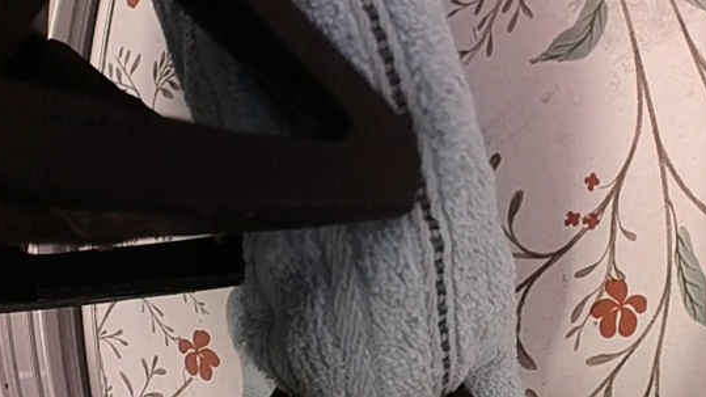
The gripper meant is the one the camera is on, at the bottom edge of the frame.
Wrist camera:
Operator: Tell me the gap between the fingertips and the light blue towel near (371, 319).
Options: 1.0cm | 0.6cm | 3.0cm | 1.7cm
Robot: 3.0cm
